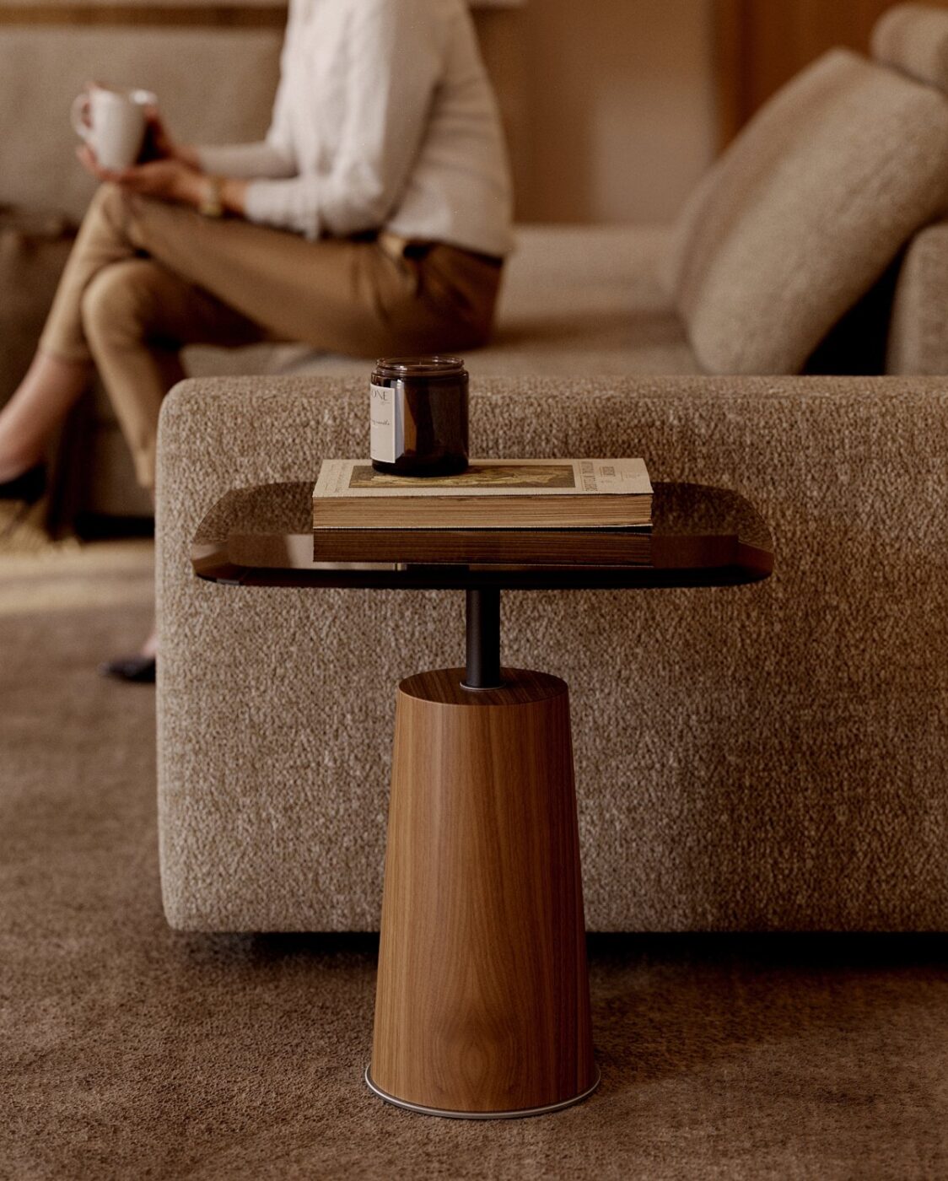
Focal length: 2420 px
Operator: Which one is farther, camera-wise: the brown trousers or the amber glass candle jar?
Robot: The brown trousers
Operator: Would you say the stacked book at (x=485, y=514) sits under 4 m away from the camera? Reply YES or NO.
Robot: YES
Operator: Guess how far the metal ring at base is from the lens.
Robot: 1.97 m
